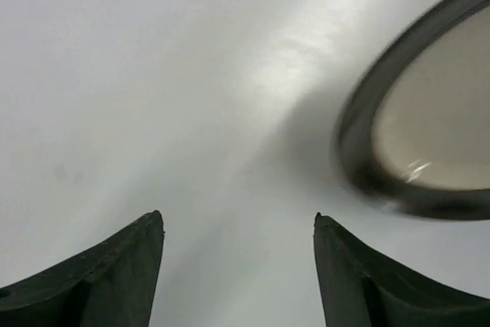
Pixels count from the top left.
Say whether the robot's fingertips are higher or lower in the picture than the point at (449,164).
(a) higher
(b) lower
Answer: (b) lower
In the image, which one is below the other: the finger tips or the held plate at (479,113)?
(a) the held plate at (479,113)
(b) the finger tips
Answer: (b) the finger tips
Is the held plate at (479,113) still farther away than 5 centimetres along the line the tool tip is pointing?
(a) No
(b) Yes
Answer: (b) Yes
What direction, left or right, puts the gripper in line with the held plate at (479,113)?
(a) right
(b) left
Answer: (a) right
